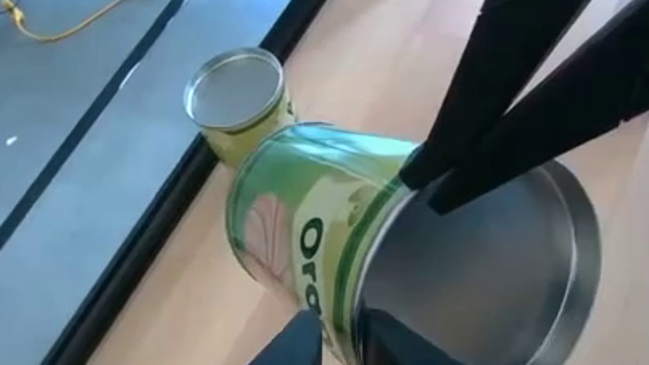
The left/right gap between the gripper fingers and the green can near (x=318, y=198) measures 0.3 centimetres to the left.
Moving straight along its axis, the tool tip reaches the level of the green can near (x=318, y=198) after 2.5 centimetres.
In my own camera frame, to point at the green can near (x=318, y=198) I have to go up.
